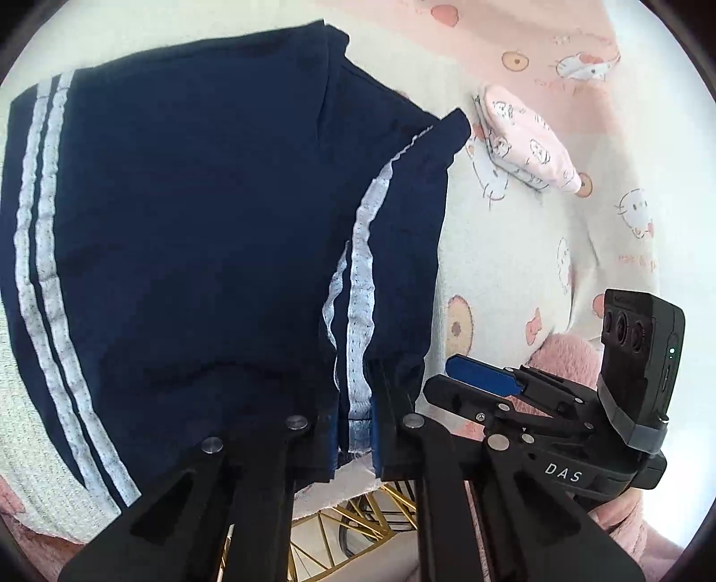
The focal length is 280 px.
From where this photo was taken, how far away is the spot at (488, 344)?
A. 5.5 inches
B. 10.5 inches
B.
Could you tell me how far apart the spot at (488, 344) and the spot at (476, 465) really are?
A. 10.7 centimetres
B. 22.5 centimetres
B.
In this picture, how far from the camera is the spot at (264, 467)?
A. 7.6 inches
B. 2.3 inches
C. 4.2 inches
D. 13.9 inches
B.
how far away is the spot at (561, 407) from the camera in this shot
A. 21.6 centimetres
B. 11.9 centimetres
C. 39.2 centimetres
B.
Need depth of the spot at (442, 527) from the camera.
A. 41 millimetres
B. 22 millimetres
A.
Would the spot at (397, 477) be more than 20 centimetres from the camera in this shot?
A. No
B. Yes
A.
